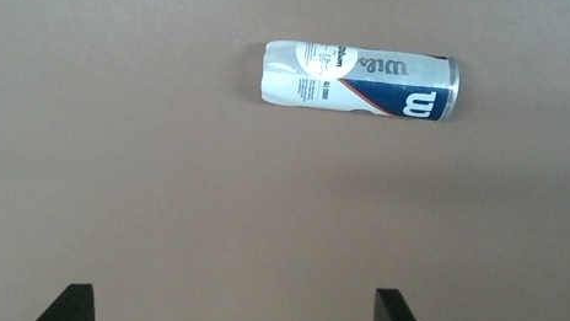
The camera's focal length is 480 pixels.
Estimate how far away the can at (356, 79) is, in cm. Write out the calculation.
Real span: about 21.5 cm
Opposite edges: (263, 70), (457, 90)
Span in pixels = sqrt((457 - 263)^2 + (90 - 70)^2) = 195 px
Depth = focal length * real span / span in pixels = 480 * 21.5 / 195 = 52.9 cm
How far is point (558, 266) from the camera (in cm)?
62.8
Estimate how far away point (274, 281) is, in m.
0.658
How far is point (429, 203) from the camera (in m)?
0.622
